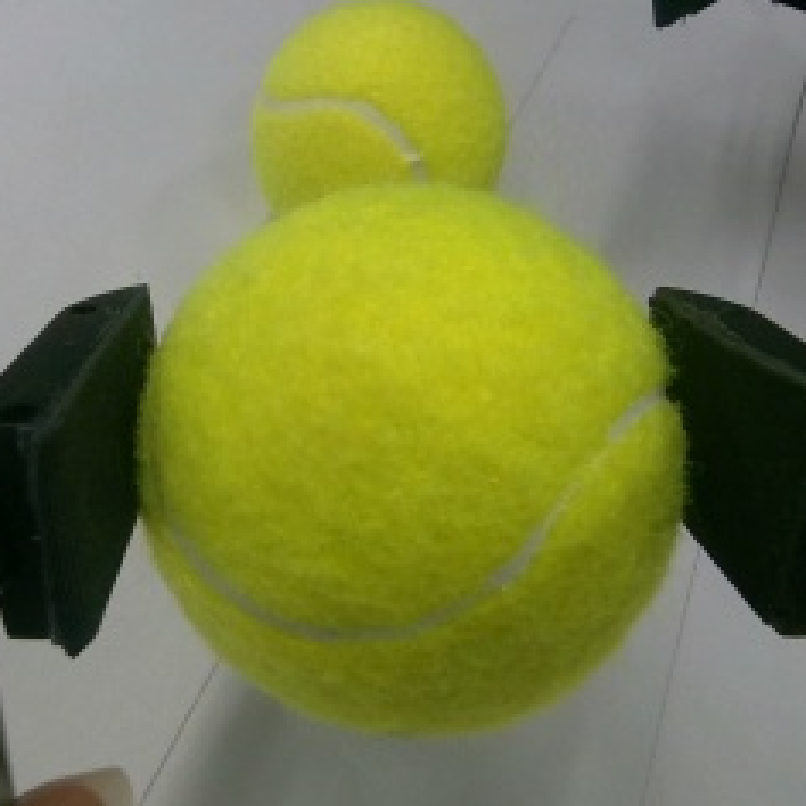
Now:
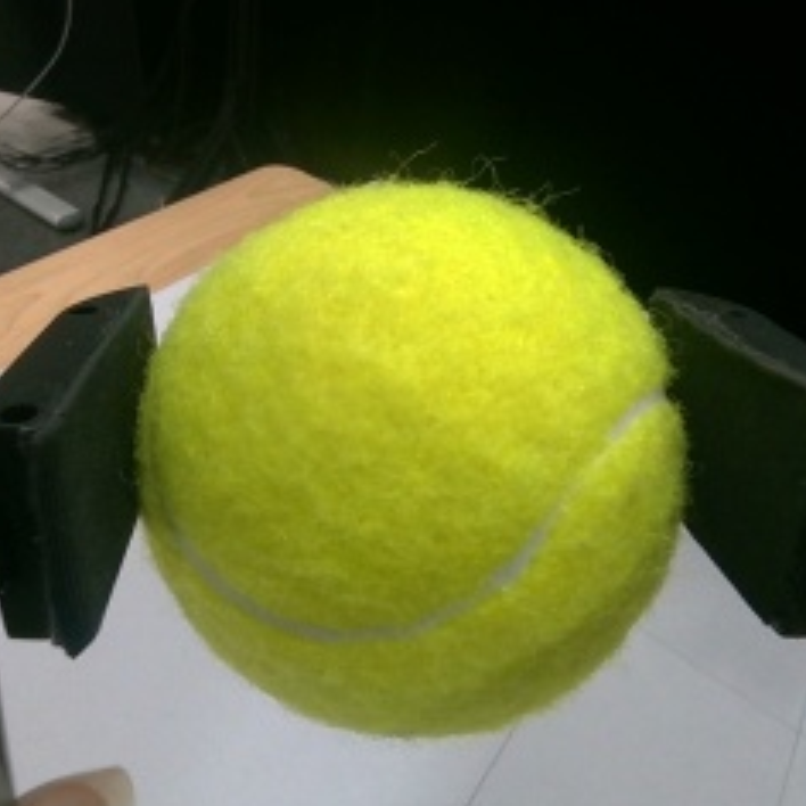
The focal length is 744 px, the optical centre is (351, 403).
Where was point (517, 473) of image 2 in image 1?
moved
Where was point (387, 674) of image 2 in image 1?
moved
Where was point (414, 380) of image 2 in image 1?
moved
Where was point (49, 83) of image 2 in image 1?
out of view
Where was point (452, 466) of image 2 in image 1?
moved
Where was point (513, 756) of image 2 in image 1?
hidden
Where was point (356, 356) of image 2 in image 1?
moved
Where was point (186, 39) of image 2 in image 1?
out of view
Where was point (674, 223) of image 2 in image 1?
out of view
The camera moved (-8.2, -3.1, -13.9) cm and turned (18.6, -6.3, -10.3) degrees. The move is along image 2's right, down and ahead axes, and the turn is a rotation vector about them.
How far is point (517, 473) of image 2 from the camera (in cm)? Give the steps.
Same point in image 1: it moved, so can't triangulate
Depth by eye ≈ 7.8 cm
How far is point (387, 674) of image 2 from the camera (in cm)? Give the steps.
Same point in image 1: it moved, so can't triangulate
Depth by eye ≈ 8.3 cm
